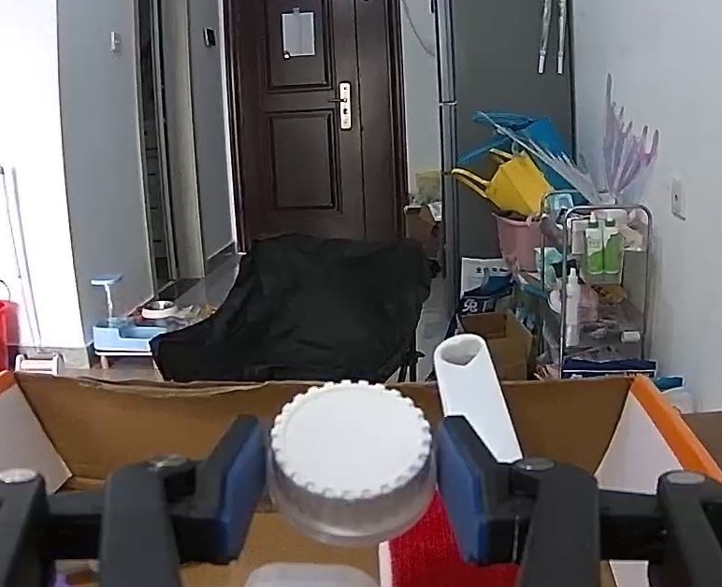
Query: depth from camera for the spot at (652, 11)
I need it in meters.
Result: Maybe 1.663 meters.
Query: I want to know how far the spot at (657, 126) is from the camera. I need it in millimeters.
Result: 1723 millimeters, roughly.
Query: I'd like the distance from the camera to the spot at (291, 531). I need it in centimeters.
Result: Estimated at 32.7 centimeters.
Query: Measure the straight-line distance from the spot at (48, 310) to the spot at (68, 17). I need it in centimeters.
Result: roughly 118.7 centimeters
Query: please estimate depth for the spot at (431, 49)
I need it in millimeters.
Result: Approximately 4345 millimeters.
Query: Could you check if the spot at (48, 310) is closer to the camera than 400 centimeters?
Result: Yes.
